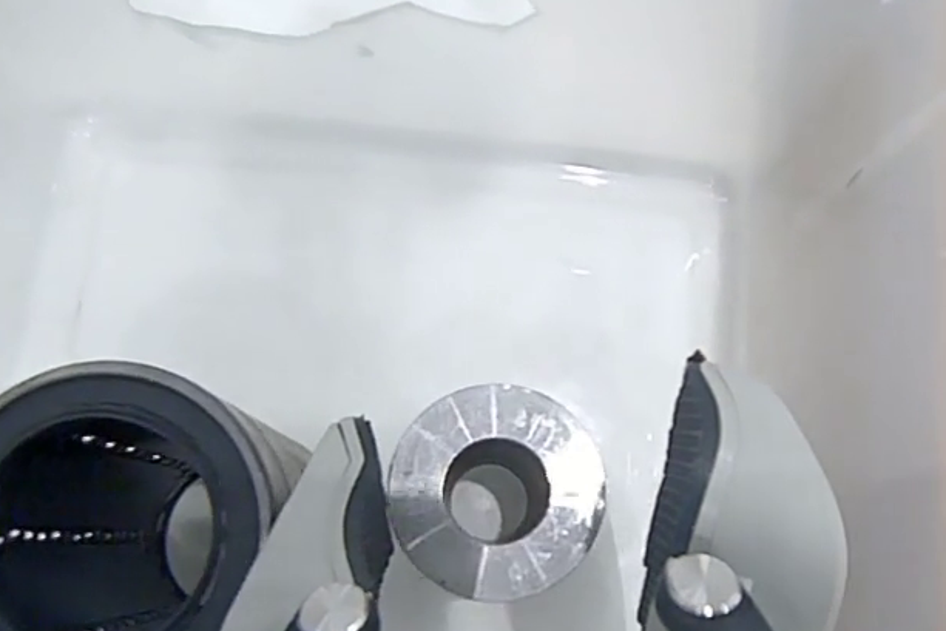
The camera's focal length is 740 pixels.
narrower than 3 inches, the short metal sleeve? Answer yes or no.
yes

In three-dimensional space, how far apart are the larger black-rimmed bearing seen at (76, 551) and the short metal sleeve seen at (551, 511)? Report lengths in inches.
About 3.2 inches.

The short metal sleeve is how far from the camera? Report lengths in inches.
Somewhere near 5.1 inches.

